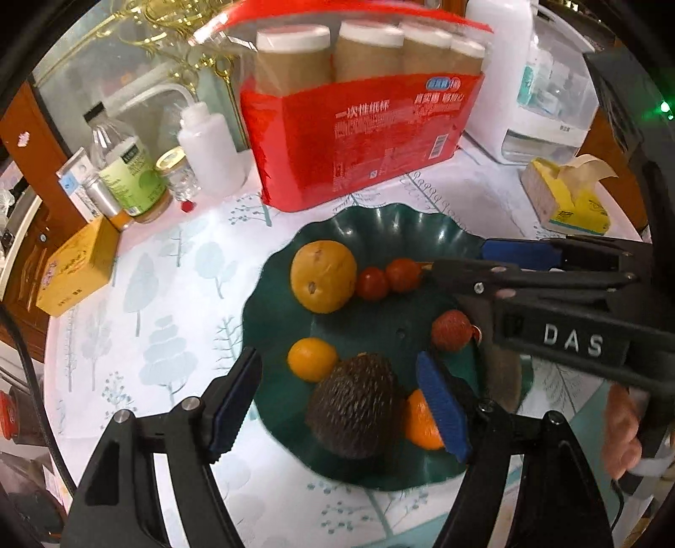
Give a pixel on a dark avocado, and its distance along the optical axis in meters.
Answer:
(353, 411), 0.128 meters

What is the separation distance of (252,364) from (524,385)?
0.19 m

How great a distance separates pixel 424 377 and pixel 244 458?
15.7cm

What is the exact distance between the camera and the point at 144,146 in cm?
23.2

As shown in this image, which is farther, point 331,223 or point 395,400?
point 331,223

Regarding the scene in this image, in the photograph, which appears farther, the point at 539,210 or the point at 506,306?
the point at 539,210

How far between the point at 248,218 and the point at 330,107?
0.525ft

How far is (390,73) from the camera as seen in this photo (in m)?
0.16

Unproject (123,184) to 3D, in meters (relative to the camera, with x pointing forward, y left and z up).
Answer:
(0.226, 0.268, 0.128)

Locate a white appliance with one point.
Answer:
(544, 84)

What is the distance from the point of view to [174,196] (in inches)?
12.20

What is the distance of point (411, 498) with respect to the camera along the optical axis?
5.54 inches

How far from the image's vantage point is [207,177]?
0.27 metres

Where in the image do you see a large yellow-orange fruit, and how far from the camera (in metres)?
(324, 275), 0.179 metres

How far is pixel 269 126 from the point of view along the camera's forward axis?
16.9 centimetres

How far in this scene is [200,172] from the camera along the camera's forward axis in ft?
0.87

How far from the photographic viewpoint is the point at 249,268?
0.24m

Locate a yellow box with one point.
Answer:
(76,269)

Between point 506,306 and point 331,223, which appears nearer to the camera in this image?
point 506,306

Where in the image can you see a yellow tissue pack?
(570, 198)

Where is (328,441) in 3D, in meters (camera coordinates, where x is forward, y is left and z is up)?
(0.129, 0.004, -0.089)

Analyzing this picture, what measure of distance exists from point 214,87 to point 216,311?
1.098 ft

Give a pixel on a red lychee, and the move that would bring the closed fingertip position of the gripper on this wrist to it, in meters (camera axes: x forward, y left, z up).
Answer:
[451, 330], offset (0.042, -0.083, 0.002)
